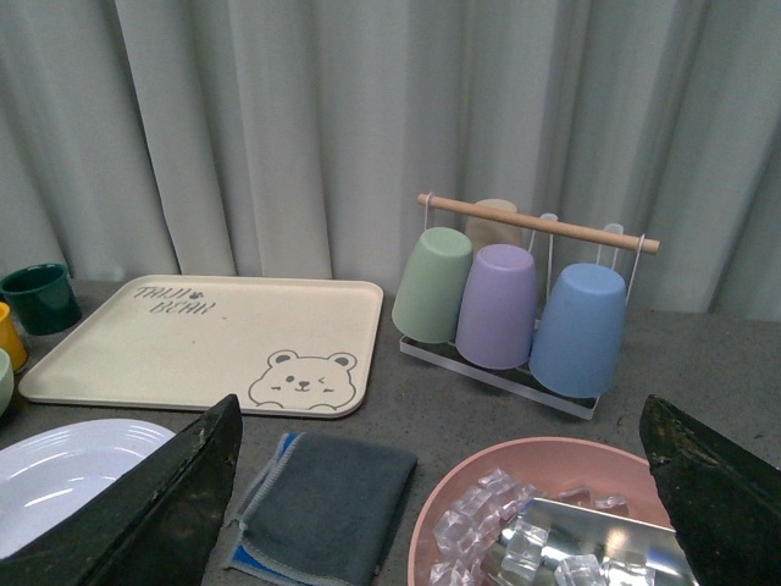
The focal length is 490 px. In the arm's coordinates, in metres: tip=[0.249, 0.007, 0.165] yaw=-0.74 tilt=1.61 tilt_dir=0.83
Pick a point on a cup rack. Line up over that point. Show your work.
Cup rack: at (497, 377)
Going straight down, the gripper lands: below the image
Gap right in the image ≈ 0.099 m
Gap up in the image ≈ 0.348 m
Image right, in the arm's axes = (cos(yaw), sin(yaw)) = (cos(-0.74), sin(-0.74)) = (0.738, -0.674)
Image up, in the arm's axes = (-sin(yaw), cos(yaw)) = (0.674, 0.738)
Move = gap right * image right + gap up * image up = 0.099 * (0.738, -0.674) + 0.348 * (0.674, 0.738) = (0.308, 0.190) m
Target = tip + move = (0.249, 0.007) + (0.308, 0.190) = (0.557, 0.197) m
Distance to move = sqrt(0.308^2 + 0.190^2) = 0.362 m
Lined up to begin with (within 0.02 m)? 0.362 >= 0.02, so no
